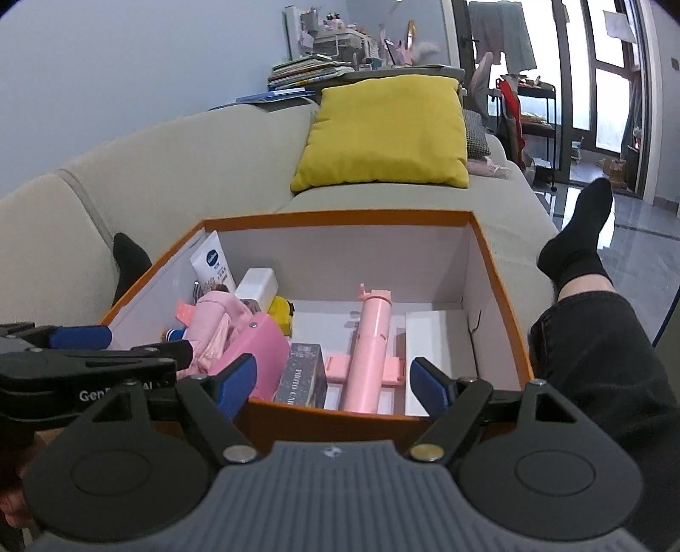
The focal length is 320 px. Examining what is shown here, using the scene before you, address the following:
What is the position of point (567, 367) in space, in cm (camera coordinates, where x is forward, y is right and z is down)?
(20.6, 18.7, 6.8)

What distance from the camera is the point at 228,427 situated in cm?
6.3

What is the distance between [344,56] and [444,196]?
1.068 metres

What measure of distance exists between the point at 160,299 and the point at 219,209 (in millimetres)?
346

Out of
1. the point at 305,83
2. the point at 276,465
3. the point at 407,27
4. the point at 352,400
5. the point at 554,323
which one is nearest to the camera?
the point at 276,465

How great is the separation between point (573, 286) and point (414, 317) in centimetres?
19.1

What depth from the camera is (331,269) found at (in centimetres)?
32.7

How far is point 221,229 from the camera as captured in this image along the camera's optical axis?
0.320 m

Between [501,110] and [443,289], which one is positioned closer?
[443,289]

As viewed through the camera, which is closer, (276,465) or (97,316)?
(276,465)

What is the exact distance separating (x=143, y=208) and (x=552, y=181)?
7.222 ft

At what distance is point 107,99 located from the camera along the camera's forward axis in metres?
0.476

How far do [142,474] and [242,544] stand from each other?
0.025 m

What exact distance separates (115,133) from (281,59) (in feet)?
2.850

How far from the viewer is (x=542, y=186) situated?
173.7cm

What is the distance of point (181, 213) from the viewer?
0.492m

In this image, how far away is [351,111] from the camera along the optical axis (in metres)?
0.782

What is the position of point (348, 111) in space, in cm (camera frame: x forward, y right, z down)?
(78.8, 2.1, -48.3)

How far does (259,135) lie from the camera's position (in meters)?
0.706

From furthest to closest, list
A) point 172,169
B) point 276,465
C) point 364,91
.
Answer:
point 364,91, point 172,169, point 276,465

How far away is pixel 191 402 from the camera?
0.236 feet

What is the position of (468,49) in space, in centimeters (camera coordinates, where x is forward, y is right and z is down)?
(155.1, 85.2, -157.1)

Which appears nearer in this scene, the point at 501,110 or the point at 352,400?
the point at 352,400
